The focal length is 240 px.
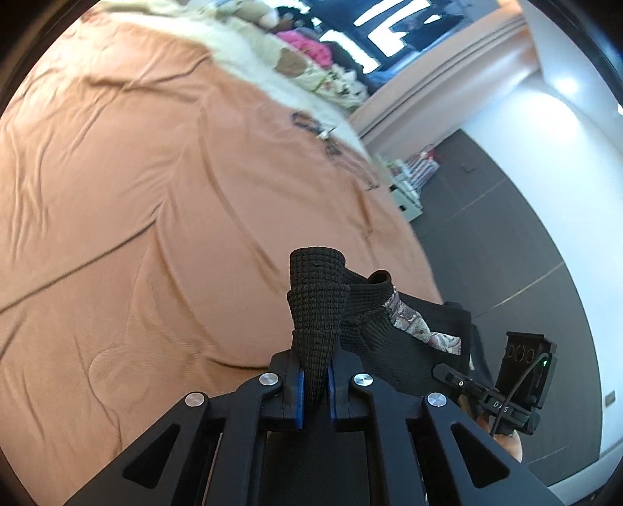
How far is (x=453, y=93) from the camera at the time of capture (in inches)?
43.33

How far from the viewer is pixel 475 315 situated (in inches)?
48.99

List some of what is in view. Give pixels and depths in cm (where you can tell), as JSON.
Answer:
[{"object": "black ribbed knit garment", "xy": [317, 296], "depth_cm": 9.2}, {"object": "dark cord", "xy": [312, 125]}, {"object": "orange bedspread", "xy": [136, 195], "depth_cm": 21.7}, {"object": "patterned woven band", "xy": [421, 331]}]

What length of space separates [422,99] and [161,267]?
1.699 metres

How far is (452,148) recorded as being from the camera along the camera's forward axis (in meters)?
1.502

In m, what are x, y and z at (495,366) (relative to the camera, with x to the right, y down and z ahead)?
(1.119, 0.598, 1.068)

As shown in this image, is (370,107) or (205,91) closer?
(205,91)

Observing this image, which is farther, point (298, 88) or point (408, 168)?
point (408, 168)

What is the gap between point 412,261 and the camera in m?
0.696

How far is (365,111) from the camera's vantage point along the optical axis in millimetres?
1255

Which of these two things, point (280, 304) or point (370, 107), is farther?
point (370, 107)

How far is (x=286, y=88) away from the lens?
87.4cm

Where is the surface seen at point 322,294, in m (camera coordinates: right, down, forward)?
(0.004, 0.010, 0.093)

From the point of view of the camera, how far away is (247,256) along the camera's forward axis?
0.296 m

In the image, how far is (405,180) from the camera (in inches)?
59.08

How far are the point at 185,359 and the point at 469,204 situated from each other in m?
1.778

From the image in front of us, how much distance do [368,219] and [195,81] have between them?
0.576 meters

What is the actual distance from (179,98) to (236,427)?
525 mm
